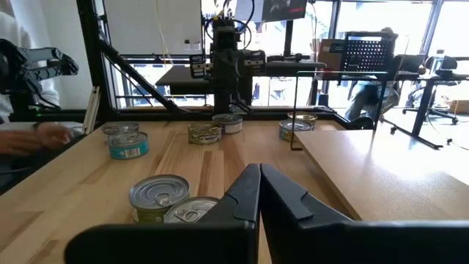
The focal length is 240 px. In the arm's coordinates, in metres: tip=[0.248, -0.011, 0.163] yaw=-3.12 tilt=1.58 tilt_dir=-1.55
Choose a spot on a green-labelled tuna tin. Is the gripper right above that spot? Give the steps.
Green-labelled tuna tin: pixel (162, 190)
Where the gripper would land: below the picture
Error right in the picture: about -0.121 m
Error up in the picture: about 0.206 m
Picture right, in the arm's axes = (cos(yaw), sin(yaw)) = (cos(-3.12), sin(-3.12)) = (-1.000, -0.022)
Picture up, in the arm's axes = (-sin(yaw), cos(yaw)) = (0.022, -1.000)
Move = error right * picture right + error up * picture up = -0.121 * (-1.000, -0.022) + 0.206 * (0.022, -1.000) = (0.126, -0.203) m
Goal = tip + move = (0.248, -0.011) + (0.126, -0.203) = (0.374, -0.214) m
Length of the move = sqrt(0.126^2 + (-0.203)^2) = 0.239 m
Lined up (within 0.02 m)? 0.239 >= 0.02, so no
